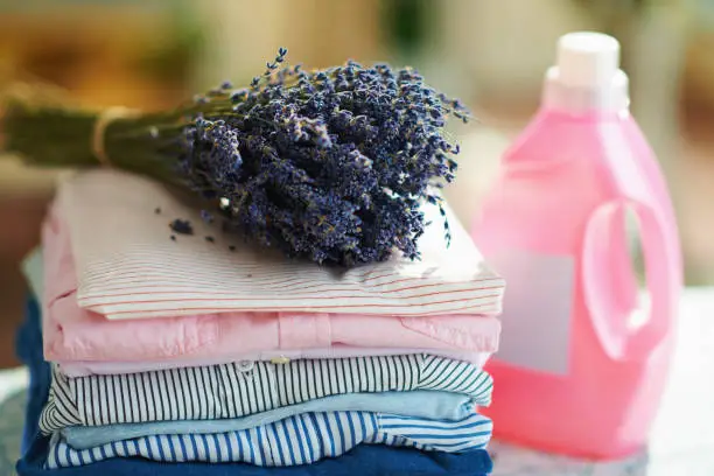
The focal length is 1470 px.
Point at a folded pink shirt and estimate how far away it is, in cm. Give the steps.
Pixel: (232, 329)
Edge pixels: (43, 319), (495, 347)
Apparent size = √((495 − 43)² + (347 − 319)²) = 453 px
True size ≈ 26.9 cm
Depth = focal length × true size / apparent size = 1470 × 26.9 / 453 = 87.3 cm
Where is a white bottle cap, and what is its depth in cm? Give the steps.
Pixel: (587, 74)
Edge pixels: (568, 109), (607, 35)
Apparent size = √((607 − 568)² + (109 − 35)²) = 84 px
True size ≈ 5.5 cm
Depth = focal length × true size / apparent size = 1470 × 5.5 / 84 = 96.2 cm
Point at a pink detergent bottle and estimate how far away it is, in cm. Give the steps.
Pixel: (581, 266)
Edge pixels: (578, 455), (585, 32)
Apparent size = √((585 − 578)² + (455 − 32)²) = 423 px
True size ≈ 28.4 cm
Depth = focal length × true size / apparent size = 1470 × 28.4 / 423 = 98.7 cm
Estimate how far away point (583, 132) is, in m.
0.98
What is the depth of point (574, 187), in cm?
97.4
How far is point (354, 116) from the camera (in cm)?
88.9
